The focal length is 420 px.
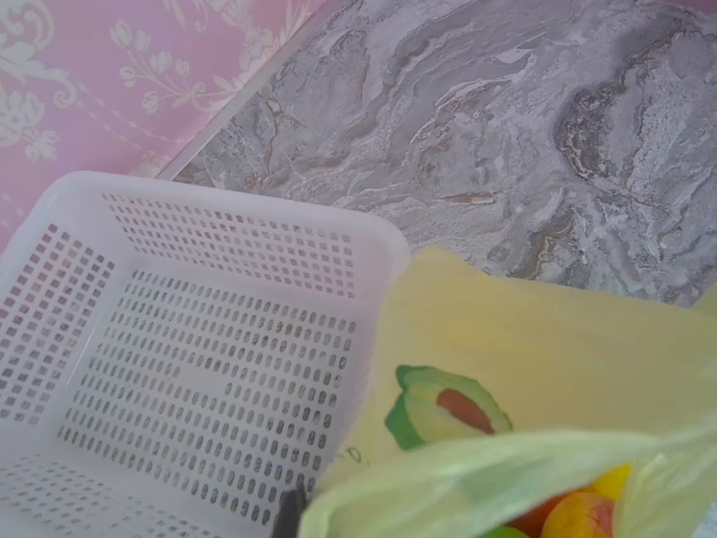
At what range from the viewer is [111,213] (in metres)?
0.393

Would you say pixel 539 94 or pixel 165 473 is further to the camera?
pixel 539 94

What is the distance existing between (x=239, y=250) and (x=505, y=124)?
0.305m

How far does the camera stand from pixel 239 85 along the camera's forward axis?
54.9 centimetres

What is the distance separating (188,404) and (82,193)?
0.213m

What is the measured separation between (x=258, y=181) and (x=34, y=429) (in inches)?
12.73

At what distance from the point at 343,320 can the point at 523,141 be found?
0.836 feet

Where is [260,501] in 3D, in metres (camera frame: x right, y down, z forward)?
(-0.081, 0.177, 0.338)

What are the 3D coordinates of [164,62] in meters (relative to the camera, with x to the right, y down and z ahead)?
(-0.220, -0.219, 0.457)

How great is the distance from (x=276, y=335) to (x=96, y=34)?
32.5 centimetres

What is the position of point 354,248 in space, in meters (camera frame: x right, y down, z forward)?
(-0.005, -0.015, 0.332)

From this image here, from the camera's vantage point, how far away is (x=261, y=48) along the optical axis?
22.16 inches

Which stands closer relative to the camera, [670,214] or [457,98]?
[670,214]

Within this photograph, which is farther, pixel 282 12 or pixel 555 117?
pixel 282 12

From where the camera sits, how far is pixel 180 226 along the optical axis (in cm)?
38.3

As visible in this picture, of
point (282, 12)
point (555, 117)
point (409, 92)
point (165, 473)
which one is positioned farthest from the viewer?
point (282, 12)

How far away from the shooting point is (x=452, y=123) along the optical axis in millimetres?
479

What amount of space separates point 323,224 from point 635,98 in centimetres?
35.8

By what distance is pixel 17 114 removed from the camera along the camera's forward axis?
1.179ft

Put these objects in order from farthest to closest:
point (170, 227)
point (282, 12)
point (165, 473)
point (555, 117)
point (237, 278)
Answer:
1. point (282, 12)
2. point (555, 117)
3. point (237, 278)
4. point (170, 227)
5. point (165, 473)

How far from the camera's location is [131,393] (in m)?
0.390

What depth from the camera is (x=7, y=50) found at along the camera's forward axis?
0.332m

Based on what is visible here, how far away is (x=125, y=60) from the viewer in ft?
1.374
